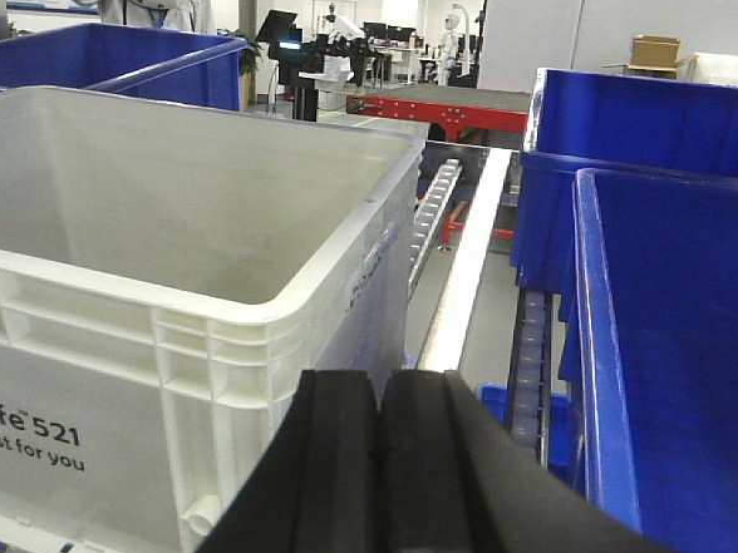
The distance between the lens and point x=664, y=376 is 23.8in.
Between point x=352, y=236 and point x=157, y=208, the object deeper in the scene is point x=157, y=208.
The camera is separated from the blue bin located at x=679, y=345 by 25.5in.
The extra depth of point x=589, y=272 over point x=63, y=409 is 3.0in.
